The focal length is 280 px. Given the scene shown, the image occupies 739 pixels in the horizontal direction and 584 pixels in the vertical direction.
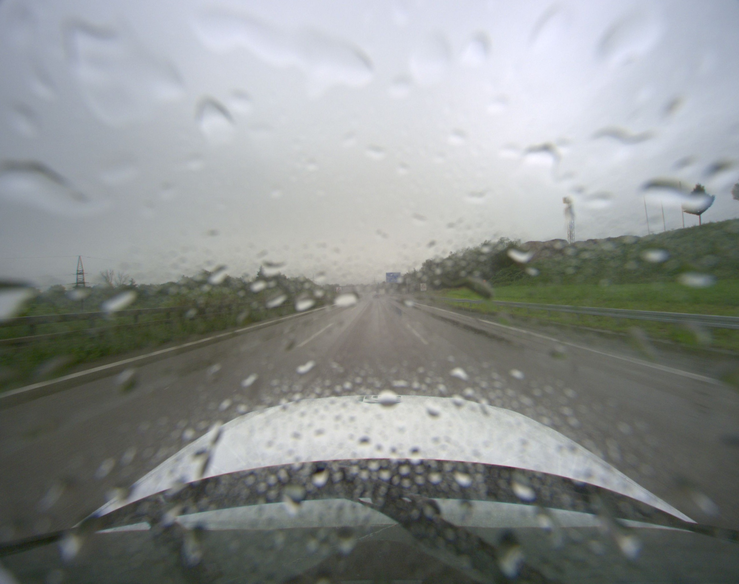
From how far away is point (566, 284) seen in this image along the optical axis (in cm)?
3786

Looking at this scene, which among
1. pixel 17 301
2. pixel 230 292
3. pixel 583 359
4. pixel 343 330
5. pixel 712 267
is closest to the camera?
pixel 583 359

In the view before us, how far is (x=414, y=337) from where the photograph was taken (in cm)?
5926

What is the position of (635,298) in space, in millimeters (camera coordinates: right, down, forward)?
(13944, 455, 14759)

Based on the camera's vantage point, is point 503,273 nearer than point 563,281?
No

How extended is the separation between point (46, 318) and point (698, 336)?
55.8 ft

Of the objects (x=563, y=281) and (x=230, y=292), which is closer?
(x=230, y=292)

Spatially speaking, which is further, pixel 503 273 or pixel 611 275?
pixel 503 273

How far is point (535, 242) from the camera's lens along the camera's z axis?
72154 mm

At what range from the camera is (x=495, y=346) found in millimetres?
7551

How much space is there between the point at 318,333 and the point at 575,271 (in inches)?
1759

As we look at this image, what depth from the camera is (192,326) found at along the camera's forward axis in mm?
10644

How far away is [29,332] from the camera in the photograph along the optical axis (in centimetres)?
629

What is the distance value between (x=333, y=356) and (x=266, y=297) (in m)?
15.2

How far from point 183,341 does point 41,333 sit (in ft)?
12.1

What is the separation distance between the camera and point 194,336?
10.4 metres

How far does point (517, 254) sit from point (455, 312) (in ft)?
161

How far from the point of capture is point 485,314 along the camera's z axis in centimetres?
2257

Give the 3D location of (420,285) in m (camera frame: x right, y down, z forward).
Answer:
(9.92, -1.01, 59.79)

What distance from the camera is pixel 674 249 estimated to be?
30.8 m

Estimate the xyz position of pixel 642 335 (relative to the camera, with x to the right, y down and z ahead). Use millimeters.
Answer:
(8525, 1409, 8807)

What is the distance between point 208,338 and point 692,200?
55912 mm

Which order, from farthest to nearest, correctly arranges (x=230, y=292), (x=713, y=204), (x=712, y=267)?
(x=713, y=204)
(x=712, y=267)
(x=230, y=292)
